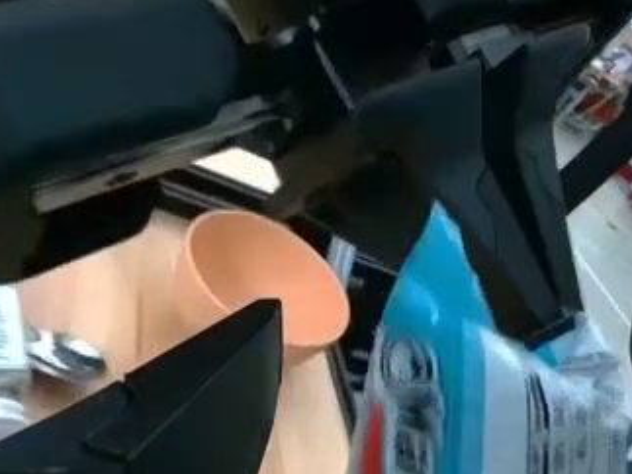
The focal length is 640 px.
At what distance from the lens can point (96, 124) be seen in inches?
3.58

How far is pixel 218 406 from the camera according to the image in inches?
3.16

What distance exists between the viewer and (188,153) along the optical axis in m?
0.125

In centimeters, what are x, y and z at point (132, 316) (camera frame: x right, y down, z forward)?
(-14.0, 6.1, 51.8)

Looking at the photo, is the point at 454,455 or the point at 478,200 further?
the point at 478,200

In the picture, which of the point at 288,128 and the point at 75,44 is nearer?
the point at 75,44

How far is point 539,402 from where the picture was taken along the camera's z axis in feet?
0.284

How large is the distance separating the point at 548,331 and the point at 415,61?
0.065 meters

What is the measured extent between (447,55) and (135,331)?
0.419 meters

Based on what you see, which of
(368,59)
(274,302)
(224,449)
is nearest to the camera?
(224,449)

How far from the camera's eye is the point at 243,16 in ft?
0.449

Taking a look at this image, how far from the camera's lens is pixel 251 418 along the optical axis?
0.304ft

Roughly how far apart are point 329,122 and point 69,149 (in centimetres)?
5.4

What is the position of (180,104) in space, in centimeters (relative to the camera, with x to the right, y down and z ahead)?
(-2.0, -2.0, 9.7)

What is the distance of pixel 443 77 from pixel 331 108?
0.023 m

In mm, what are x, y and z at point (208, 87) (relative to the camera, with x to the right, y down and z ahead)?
(-16, -23, 100)

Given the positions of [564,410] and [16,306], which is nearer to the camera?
[564,410]

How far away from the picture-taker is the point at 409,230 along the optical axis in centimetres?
14.6

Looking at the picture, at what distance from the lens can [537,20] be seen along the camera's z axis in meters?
0.161

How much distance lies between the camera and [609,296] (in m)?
3.849

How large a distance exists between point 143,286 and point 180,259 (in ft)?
0.245

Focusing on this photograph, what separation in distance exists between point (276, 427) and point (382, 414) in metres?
0.443

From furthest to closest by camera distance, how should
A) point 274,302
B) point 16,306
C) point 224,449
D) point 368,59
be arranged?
1. point 16,306
2. point 368,59
3. point 274,302
4. point 224,449
